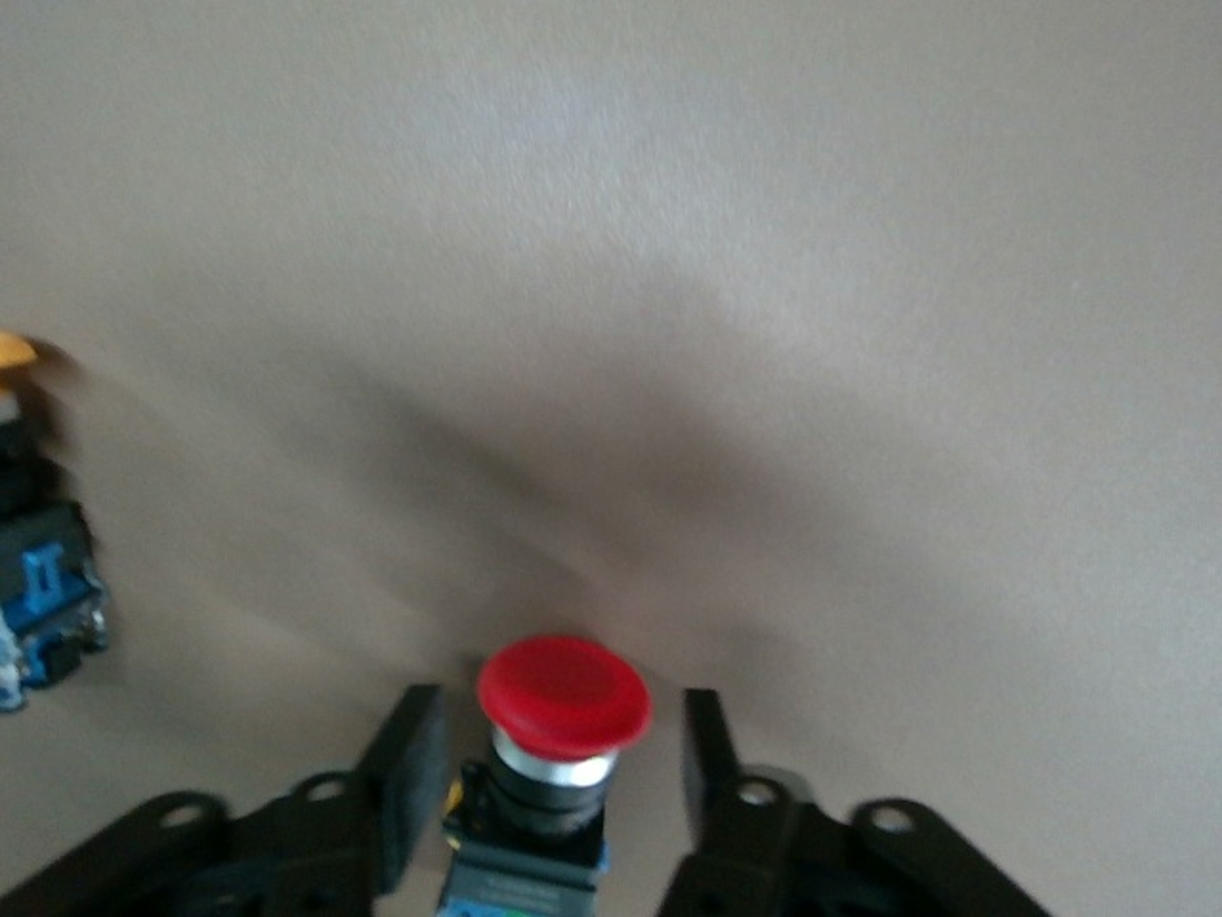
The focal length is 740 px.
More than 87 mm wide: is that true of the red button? no
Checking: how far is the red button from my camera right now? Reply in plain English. About 167 mm.
